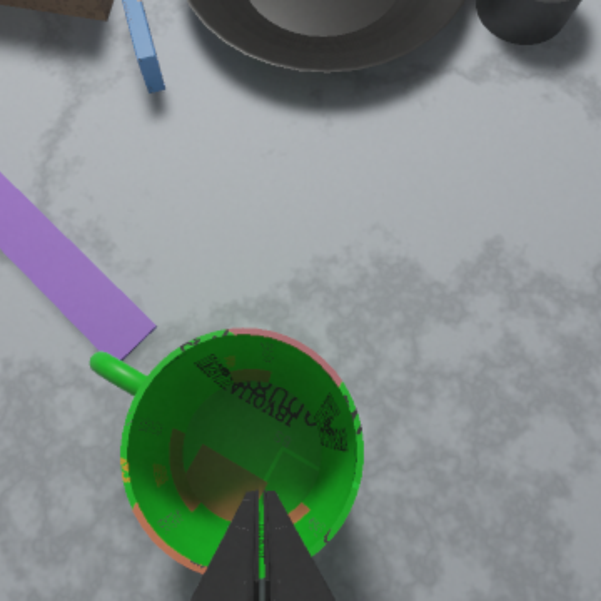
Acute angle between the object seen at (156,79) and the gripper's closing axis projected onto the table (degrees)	75
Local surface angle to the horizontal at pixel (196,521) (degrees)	82
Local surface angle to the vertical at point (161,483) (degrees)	6
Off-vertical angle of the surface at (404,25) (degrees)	63
